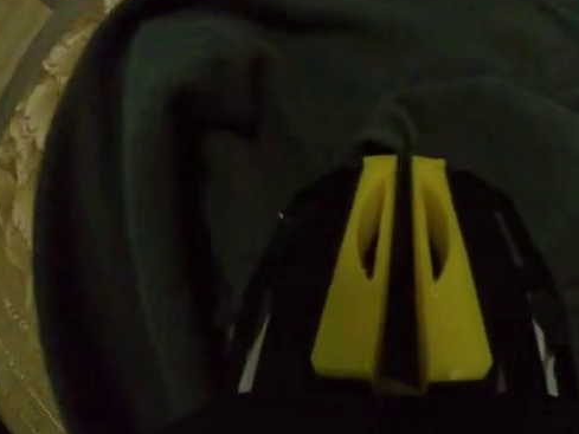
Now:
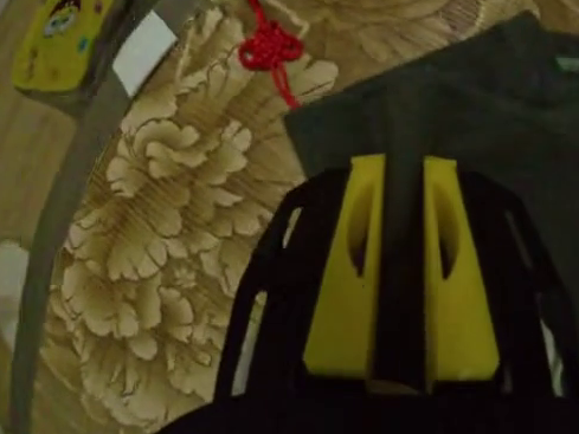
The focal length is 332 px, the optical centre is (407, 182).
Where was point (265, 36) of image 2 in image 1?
out of view
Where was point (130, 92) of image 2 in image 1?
out of view
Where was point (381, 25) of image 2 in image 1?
out of view
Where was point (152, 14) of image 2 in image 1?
out of view
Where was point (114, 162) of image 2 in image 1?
out of view
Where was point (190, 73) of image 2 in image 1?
out of view
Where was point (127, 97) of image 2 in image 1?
out of view
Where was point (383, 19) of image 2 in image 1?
out of view
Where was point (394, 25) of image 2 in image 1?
out of view
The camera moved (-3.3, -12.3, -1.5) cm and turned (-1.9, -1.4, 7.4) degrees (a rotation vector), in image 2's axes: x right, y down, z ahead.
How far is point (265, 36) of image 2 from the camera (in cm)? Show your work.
Same point in image 1: out of view, so can't triangulate
Estimated depth ≈ 22.9 cm
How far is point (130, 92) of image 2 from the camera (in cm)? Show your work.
Same point in image 1: out of view, so can't triangulate
Estimated depth ≈ 21.1 cm
